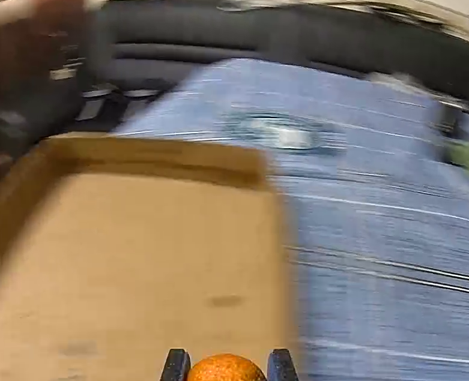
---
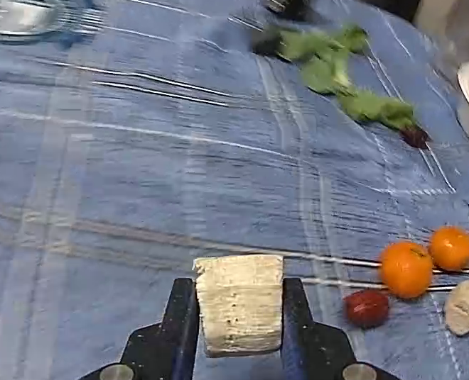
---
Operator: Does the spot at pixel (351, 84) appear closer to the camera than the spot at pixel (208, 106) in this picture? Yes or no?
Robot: no
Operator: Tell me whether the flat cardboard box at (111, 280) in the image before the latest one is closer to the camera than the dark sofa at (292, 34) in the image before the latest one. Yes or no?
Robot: yes
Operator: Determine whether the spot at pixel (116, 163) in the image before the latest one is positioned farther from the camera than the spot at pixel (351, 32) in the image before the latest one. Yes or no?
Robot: no
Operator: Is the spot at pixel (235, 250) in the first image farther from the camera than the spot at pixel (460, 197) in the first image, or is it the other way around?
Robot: It's the spot at pixel (460, 197) in the first image.
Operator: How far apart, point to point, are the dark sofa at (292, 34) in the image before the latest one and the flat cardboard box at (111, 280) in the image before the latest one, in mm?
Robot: Best guess: 1292 mm.
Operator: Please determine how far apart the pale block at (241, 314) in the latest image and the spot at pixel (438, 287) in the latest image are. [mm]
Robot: About 214 mm, straight-line.
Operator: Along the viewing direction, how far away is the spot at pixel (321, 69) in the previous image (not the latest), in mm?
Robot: Estimated at 1311 mm.
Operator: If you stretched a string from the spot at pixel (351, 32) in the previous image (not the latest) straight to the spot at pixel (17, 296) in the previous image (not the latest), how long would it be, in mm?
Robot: Best guess: 1371 mm.
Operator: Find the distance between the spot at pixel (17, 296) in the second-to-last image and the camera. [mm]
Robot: That's 208 mm.
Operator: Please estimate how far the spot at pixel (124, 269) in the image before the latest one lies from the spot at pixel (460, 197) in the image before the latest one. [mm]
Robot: Somewhere around 367 mm.
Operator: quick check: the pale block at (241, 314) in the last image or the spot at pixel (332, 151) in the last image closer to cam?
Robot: Should be the pale block at (241, 314) in the last image.
